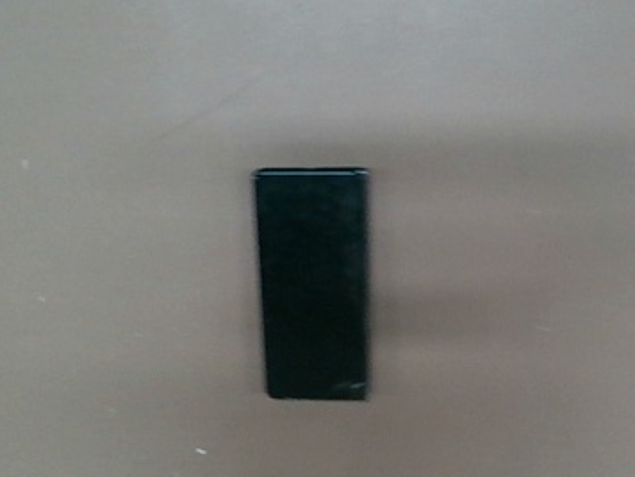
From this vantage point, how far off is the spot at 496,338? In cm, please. About 45 centimeters from the camera.
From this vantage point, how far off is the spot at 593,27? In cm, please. I'd say 40 centimeters.
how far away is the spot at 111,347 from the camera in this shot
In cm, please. I'd say 49 centimeters.
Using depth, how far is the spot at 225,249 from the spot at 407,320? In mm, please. Somewhere around 129 millimeters.
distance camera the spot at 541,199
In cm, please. Somewhere near 43 centimeters.
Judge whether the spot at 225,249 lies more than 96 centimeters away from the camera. no
